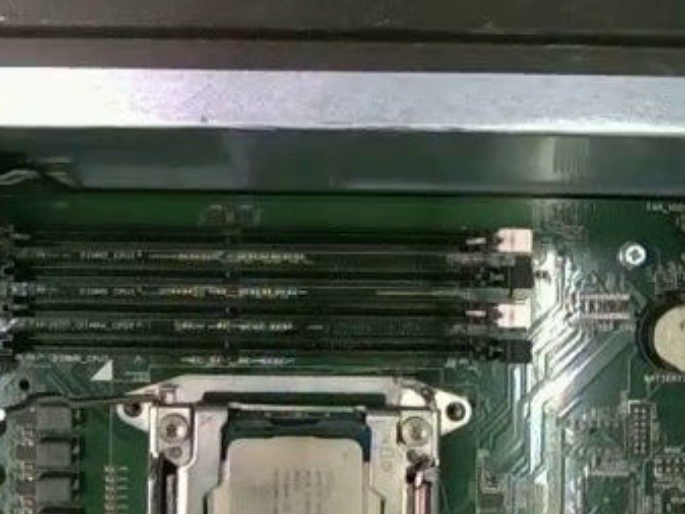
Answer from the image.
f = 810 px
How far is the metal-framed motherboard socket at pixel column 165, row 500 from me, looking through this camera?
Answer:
8.9 inches
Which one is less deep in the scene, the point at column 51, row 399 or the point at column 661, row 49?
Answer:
the point at column 661, row 49
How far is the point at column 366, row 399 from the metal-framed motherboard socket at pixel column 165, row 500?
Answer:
2.5 inches
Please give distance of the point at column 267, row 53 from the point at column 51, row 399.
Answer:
6.7 inches
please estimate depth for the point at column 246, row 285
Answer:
9.2 inches
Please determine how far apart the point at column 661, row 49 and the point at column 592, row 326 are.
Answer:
6.5 inches
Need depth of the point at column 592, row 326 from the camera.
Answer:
9.7 inches
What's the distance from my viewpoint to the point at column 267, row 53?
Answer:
3.5 inches
